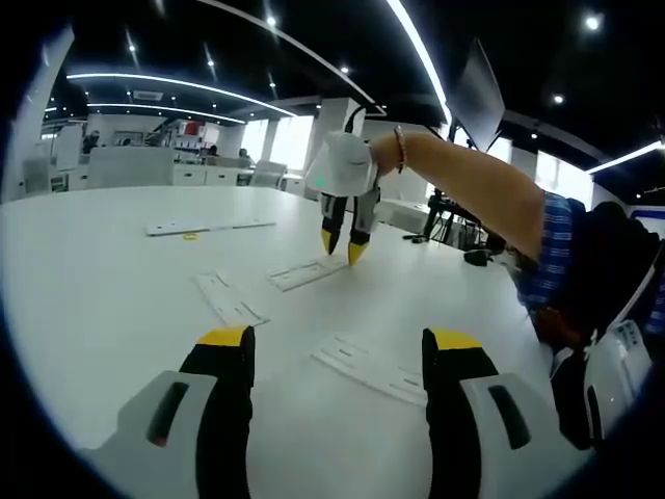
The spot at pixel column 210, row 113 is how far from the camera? ~4502 mm
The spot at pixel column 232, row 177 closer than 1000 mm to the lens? no
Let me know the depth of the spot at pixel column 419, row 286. ~382 mm
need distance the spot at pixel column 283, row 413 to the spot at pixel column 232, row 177 ~2888 mm
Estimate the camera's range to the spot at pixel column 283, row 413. ~109 mm
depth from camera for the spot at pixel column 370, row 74 ~2784 mm
